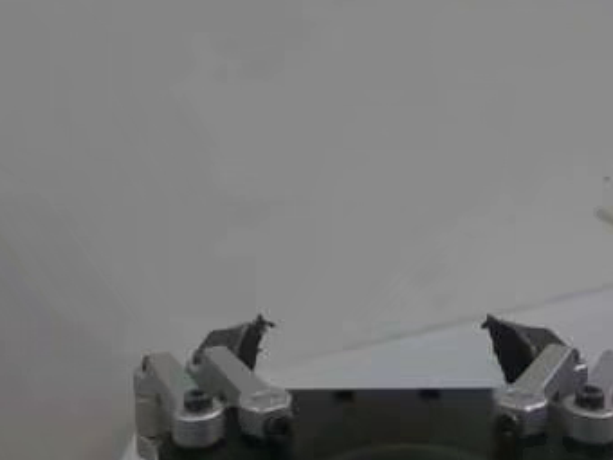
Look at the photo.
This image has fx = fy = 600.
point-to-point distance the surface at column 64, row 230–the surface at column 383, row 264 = 34.5 centimetres
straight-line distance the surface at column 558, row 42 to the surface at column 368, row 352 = 39.5 centimetres
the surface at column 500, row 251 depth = 66.7 centimetres
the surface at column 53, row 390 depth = 69.7 centimetres
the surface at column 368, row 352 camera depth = 66.7 centimetres
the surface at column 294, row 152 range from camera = 62.8 centimetres
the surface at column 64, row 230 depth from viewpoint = 64.5 centimetres
